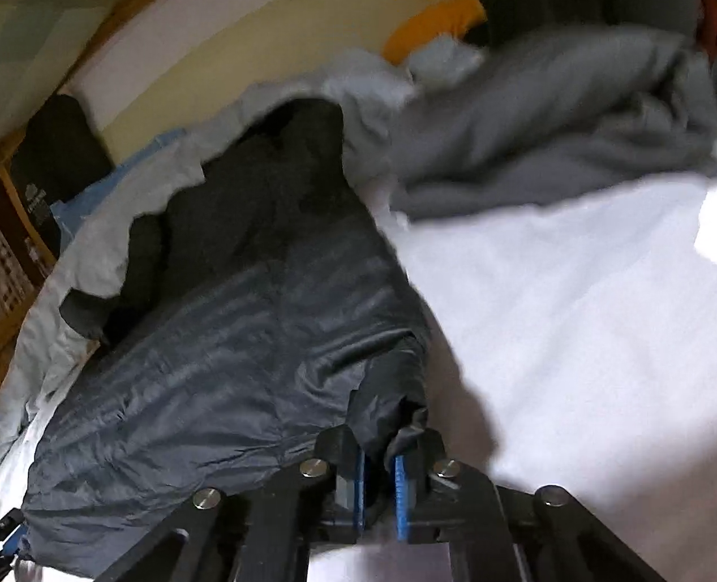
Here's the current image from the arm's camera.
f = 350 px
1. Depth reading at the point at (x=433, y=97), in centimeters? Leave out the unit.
27.8
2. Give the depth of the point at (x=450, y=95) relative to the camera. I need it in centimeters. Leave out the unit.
25.8
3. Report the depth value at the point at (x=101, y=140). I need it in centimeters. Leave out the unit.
93.9
